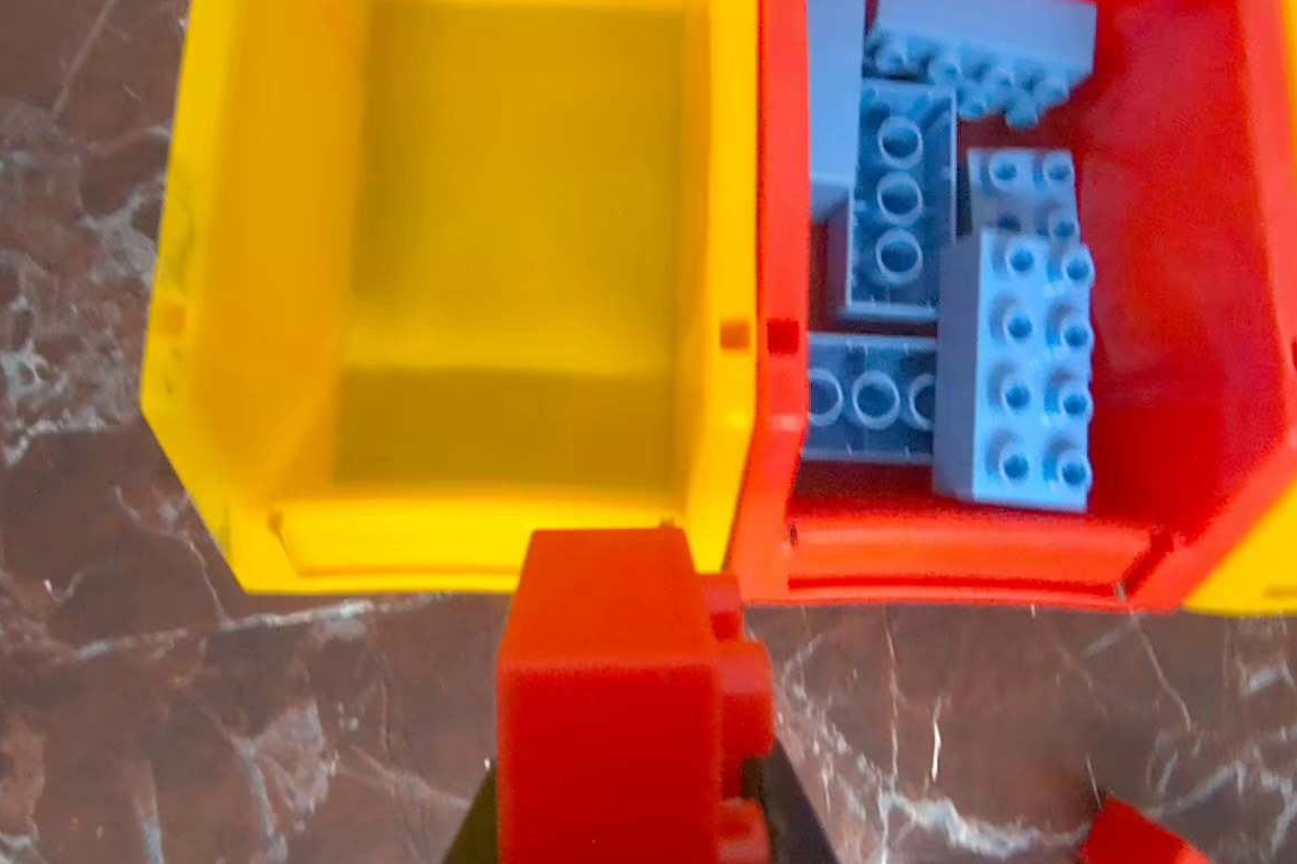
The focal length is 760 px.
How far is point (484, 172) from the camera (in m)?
0.236
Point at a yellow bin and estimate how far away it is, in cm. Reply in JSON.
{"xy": [447, 360], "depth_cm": 22.7}
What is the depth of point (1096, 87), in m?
0.223
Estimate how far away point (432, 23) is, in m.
0.242
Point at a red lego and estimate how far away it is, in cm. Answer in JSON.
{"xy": [635, 694], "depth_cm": 5.9}
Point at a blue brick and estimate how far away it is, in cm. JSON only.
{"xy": [867, 373], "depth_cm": 20.9}
